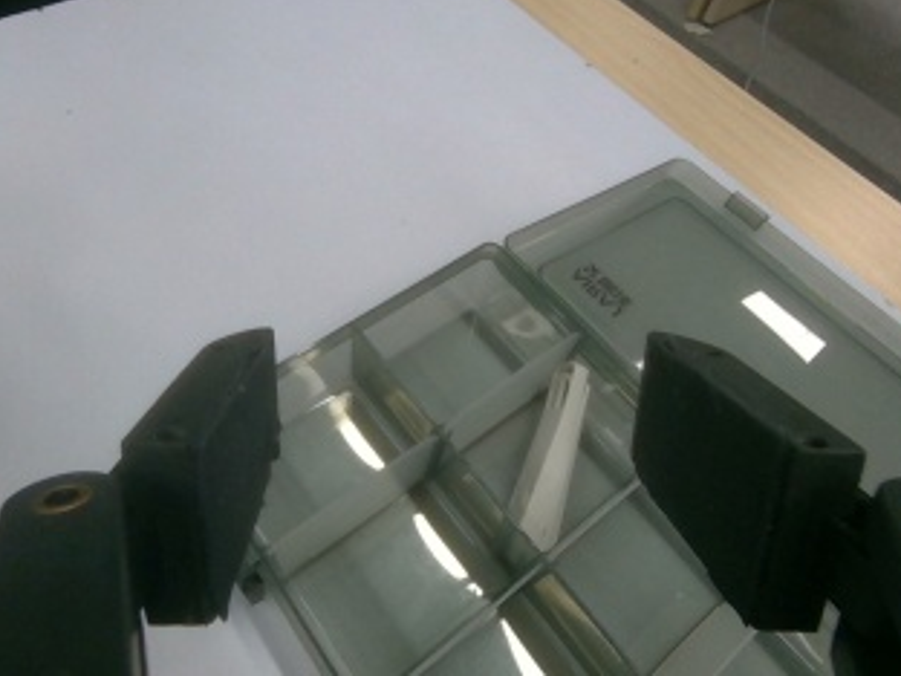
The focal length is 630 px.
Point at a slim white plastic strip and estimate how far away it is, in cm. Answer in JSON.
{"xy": [550, 449], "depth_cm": 21.1}
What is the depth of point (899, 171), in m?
1.351
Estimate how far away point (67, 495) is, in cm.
6.6
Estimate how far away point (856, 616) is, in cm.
6.5
